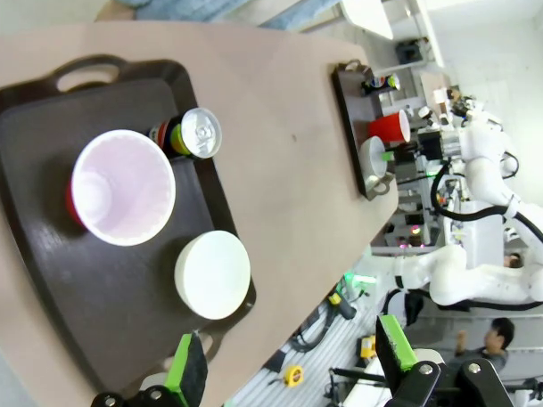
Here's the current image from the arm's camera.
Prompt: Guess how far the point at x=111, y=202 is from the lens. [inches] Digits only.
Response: 13.2

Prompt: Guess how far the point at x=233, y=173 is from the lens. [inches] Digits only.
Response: 19.9

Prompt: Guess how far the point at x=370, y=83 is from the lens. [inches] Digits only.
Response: 35.7

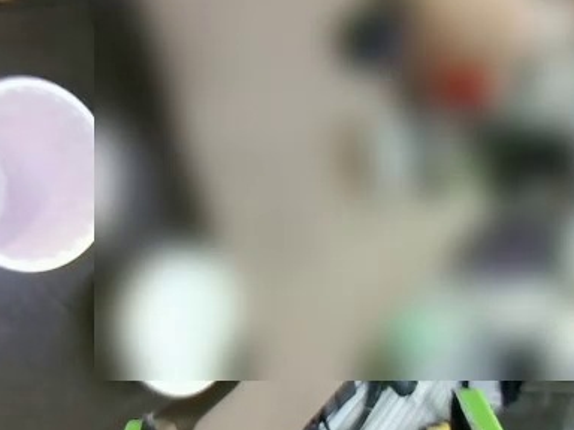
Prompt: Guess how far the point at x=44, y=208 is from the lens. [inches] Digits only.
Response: 12.1

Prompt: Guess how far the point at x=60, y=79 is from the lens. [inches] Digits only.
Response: 14.9

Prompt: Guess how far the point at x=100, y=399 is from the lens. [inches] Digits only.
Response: 15.4

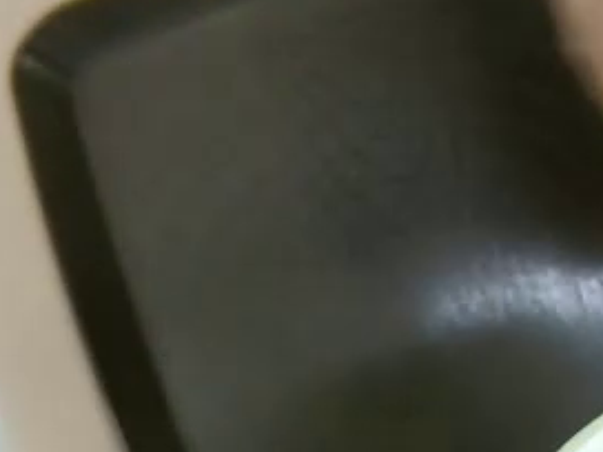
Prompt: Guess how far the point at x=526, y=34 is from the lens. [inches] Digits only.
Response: 13.0

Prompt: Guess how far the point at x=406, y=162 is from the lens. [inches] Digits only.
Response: 13.2

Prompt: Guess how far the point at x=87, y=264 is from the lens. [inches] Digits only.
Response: 13.5

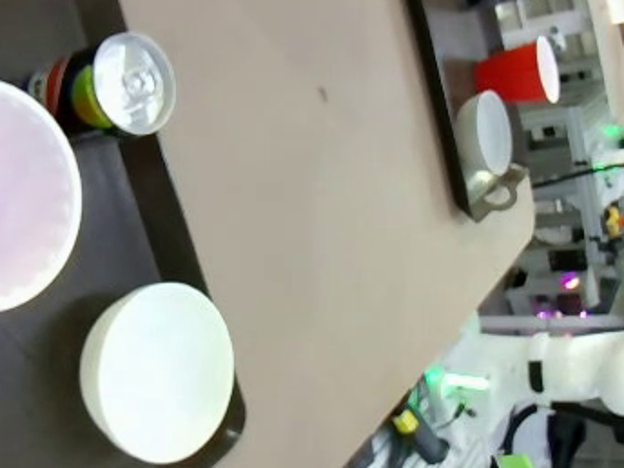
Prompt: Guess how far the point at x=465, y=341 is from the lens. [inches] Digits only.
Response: 44.9

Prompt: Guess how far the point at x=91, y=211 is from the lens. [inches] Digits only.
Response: 16.4

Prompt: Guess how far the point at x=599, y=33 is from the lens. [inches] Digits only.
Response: 83.4

